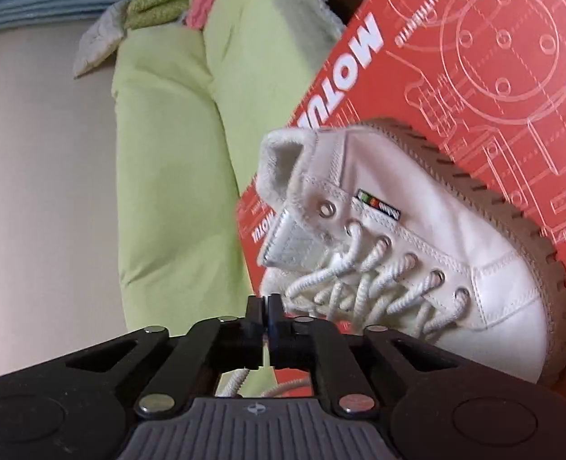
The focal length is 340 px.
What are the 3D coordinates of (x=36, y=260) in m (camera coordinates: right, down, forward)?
(-1.051, 0.133, 1.157)

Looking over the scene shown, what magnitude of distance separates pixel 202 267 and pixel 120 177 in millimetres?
487

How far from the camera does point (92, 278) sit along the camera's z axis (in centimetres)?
123.9

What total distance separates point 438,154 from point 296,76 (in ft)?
2.391

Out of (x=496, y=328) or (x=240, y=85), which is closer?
(x=496, y=328)

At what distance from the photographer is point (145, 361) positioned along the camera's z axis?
74mm

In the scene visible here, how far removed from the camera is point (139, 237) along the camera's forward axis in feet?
3.485

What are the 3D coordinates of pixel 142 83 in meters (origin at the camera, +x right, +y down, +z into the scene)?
(-0.623, -0.666, 1.322)

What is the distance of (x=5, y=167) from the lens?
4.026 feet

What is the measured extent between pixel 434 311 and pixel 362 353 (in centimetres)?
9.8

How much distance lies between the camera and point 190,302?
3.443 feet

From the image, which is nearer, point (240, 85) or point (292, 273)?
point (292, 273)

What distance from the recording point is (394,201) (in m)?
0.170

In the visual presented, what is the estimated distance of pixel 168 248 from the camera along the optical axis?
109.0 cm

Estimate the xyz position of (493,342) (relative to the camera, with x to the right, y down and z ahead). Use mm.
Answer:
(112, 59, 146)

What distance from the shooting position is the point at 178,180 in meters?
1.191

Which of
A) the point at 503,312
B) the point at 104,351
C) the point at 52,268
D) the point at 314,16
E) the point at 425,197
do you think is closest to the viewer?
the point at 104,351

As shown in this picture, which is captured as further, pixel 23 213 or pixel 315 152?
pixel 23 213

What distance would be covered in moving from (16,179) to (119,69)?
2.449ft

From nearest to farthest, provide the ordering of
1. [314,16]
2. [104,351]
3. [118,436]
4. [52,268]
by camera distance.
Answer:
[118,436] < [104,351] < [314,16] < [52,268]

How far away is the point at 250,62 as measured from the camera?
42.99 inches

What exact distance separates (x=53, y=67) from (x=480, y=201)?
227.8 cm

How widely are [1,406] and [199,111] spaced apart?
1462 millimetres
